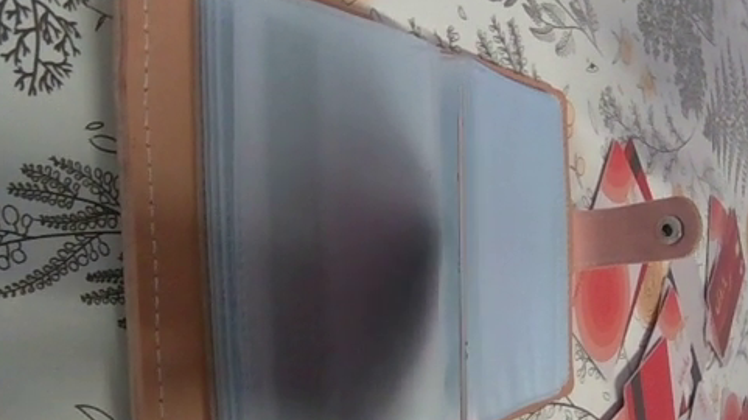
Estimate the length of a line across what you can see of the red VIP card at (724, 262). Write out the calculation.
True span ≈ 9.2 cm
Edges: (723, 357), (726, 209)
Span in the image = √((726 − 723)² + (357 − 209)²) = 148 px
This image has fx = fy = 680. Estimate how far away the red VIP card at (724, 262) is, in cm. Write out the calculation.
Distance from the camera = focal length × true span ÷ span in the image = 680 × 9.2 ÷ 148 = 42.3 cm
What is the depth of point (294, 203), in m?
0.125
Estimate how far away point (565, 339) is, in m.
0.222
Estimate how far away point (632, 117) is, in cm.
29.3
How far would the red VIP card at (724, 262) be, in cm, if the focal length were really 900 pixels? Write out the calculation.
Distance from the camera = focal length × true span ÷ span in the image = 900 × 9.2 ÷ 148 = 55.9 cm
